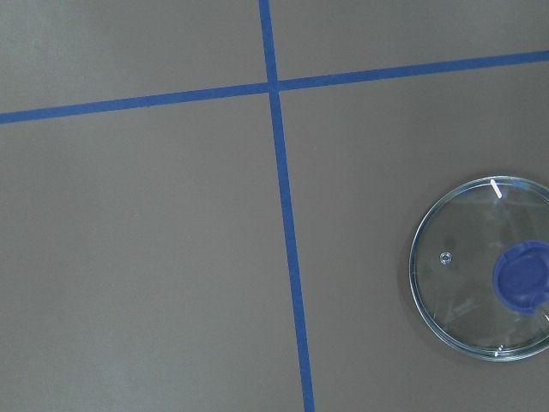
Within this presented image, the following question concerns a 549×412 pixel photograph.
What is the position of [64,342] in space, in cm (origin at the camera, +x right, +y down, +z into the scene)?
(-20.9, 13.4, 39.6)

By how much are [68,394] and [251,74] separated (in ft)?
1.203

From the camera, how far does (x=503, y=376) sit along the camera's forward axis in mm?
387

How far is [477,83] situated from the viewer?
1.261 feet

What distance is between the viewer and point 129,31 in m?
0.391

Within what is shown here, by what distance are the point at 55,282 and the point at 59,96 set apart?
185mm

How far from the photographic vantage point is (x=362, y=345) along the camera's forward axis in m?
0.390

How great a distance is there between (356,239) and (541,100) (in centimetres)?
22.3

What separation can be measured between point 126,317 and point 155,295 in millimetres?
36

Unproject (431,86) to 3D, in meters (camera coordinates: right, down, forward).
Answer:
(0.152, -0.118, 0.385)

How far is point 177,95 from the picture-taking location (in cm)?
39.1

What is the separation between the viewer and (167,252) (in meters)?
0.393

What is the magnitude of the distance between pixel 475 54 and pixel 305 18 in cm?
16.8

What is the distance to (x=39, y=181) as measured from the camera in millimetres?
395

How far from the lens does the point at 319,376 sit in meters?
0.391

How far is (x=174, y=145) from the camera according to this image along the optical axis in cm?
39.2

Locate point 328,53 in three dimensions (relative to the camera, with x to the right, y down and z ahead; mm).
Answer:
(53, -150, 387)

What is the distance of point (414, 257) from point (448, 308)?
0.059 metres
